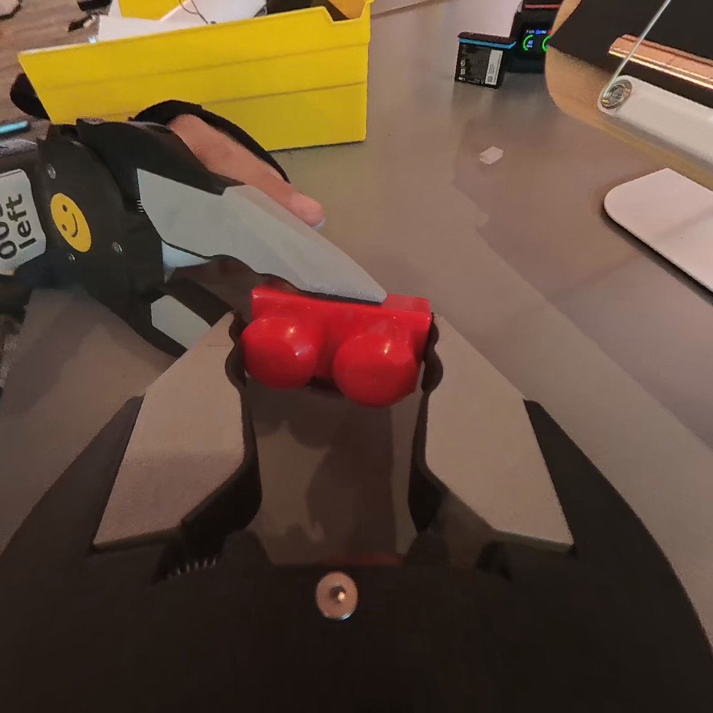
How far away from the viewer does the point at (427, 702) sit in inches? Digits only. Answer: 1.7
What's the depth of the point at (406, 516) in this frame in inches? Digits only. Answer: 6.6
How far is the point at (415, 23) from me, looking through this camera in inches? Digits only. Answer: 19.4
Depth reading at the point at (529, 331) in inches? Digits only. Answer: 8.5
